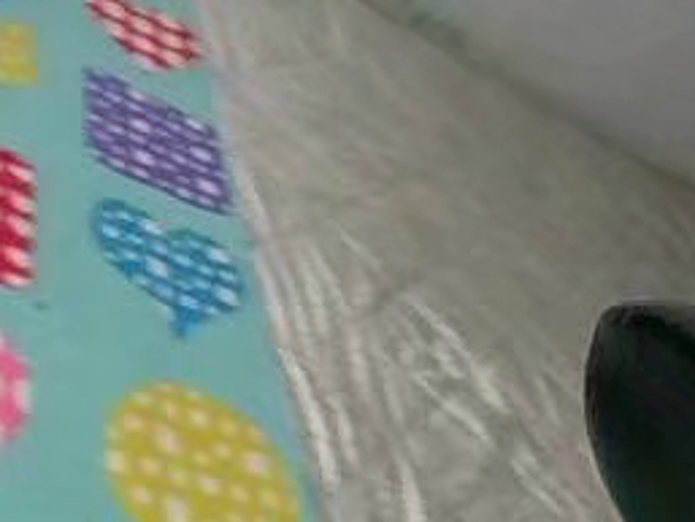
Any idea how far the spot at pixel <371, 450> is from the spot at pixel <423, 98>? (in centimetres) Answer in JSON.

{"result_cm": 68.3}

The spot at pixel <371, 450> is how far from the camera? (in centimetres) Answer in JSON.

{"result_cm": 75.9}

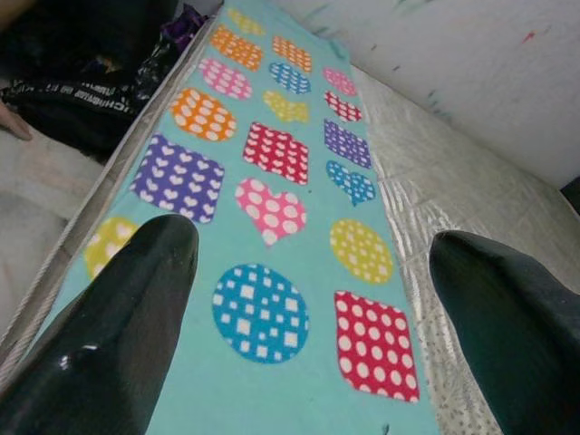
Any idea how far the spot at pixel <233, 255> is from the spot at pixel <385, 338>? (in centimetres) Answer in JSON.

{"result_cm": 24.8}

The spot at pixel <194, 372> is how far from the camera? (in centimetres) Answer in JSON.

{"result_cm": 36.6}

